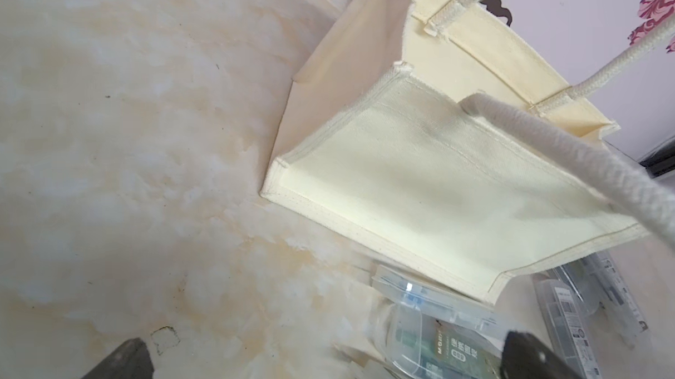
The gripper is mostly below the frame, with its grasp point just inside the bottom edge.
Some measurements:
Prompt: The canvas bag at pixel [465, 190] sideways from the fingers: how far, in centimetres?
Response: right 9.1

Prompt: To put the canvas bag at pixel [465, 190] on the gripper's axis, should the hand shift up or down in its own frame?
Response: down

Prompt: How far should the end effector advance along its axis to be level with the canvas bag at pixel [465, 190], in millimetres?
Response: 140

